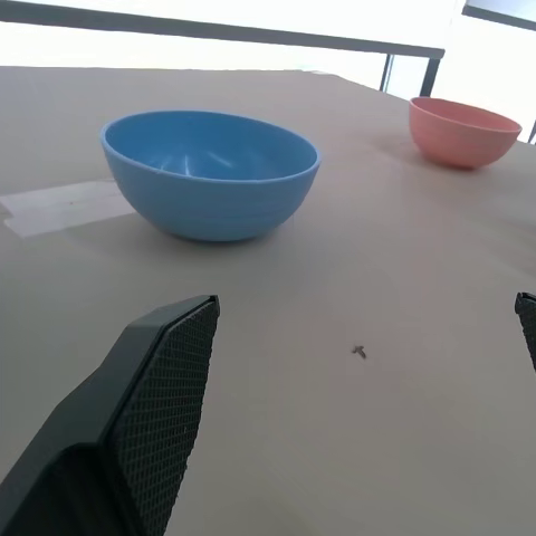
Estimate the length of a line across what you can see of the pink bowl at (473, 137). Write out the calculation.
Actual size ≈ 11.9 cm
Opposite edges: (410, 124), (510, 146)
Size in pixels = √((510 - 410)² + (146 - 124)²) = 102 px
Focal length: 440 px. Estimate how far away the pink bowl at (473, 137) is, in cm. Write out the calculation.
Depth = focal length · actual size / size in pixels = 440 · 11.9 / 102 = 51.3 cm
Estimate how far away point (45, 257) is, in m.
0.24
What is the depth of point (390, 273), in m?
0.29
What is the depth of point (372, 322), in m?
0.24
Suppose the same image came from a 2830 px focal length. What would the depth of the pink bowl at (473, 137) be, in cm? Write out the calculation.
Depth = focal length · actual size / size in pixels = 2830 · 11.9 / 102 = 330.2 cm
